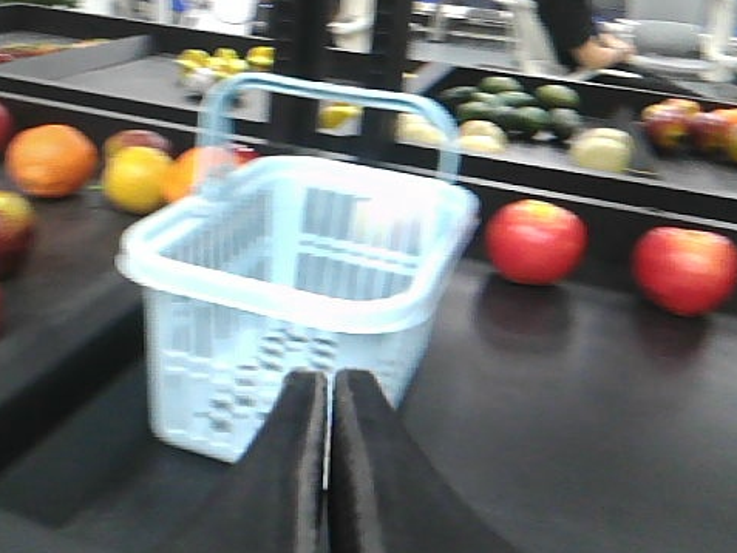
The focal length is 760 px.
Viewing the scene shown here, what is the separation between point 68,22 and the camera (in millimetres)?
1996

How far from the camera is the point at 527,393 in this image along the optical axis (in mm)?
669

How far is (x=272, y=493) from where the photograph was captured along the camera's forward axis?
3.20 inches

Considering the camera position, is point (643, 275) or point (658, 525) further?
point (643, 275)

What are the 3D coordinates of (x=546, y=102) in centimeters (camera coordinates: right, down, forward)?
(37.9, -37.4, 164.6)

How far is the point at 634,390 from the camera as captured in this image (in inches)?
27.38

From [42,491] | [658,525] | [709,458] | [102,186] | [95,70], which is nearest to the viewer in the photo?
[42,491]

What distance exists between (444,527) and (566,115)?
1.47 metres

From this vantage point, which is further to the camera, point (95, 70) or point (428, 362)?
point (95, 70)

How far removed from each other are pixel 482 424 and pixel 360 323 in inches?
8.83

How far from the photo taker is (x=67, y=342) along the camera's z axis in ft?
1.73

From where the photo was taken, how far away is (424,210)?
0.67 metres

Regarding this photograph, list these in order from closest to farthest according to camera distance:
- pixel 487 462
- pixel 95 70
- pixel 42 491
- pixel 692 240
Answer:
pixel 42 491, pixel 487 462, pixel 692 240, pixel 95 70

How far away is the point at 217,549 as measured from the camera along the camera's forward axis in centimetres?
7.0

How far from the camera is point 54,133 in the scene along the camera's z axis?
0.93 metres

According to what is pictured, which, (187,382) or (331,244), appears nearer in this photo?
(187,382)

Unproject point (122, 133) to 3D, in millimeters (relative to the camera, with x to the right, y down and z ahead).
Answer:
(-331, -192, 1007)

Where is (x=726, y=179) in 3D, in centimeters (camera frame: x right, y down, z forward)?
(61.6, -16.8, 135.4)

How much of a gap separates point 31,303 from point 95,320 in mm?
185

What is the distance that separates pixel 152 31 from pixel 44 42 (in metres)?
0.28

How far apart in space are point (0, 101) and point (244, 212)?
696 mm

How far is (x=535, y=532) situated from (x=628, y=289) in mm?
455

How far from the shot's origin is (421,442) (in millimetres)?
587
